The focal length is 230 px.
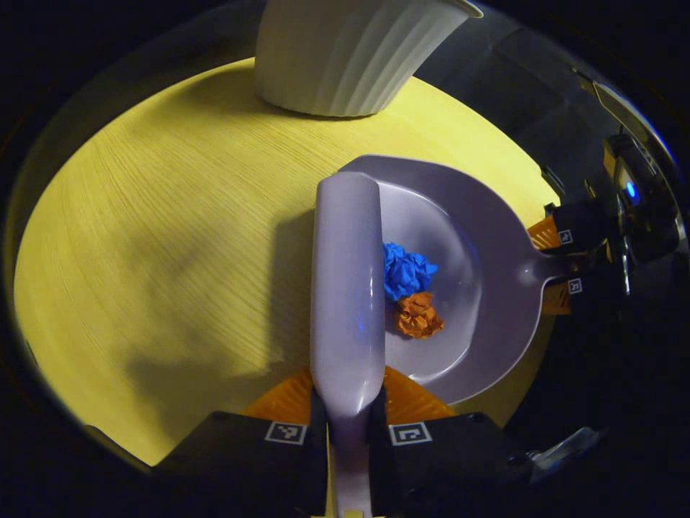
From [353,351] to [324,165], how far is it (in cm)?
19.6

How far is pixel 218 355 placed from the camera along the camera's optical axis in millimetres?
146

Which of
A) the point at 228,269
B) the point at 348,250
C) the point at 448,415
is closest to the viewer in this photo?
the point at 448,415

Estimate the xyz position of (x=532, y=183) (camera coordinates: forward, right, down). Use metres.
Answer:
(0.342, 0.400, -0.188)

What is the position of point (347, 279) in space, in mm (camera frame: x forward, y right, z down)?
(113, 1, 12)

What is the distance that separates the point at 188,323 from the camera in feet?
0.481

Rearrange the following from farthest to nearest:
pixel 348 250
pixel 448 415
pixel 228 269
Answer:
pixel 228 269, pixel 348 250, pixel 448 415

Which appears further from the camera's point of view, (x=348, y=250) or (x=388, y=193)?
(x=388, y=193)

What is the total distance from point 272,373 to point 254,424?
0.322 ft

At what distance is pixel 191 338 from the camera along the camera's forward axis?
0.144 meters

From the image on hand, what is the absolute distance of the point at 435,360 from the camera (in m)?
0.170

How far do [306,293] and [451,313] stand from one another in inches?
5.09

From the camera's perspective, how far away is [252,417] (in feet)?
0.218

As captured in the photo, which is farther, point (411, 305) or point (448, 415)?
point (411, 305)

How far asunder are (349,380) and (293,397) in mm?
31

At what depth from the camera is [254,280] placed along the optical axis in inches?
6.63

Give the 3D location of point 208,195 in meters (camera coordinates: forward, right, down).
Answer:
(0.176, -0.124, -0.067)

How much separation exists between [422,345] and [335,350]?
10.7 cm

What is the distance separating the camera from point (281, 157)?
20.4cm

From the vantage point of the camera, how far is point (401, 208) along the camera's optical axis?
0.188 meters

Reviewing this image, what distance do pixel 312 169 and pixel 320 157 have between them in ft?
0.071

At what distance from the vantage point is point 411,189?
0.629 ft

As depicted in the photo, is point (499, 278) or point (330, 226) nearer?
point (330, 226)
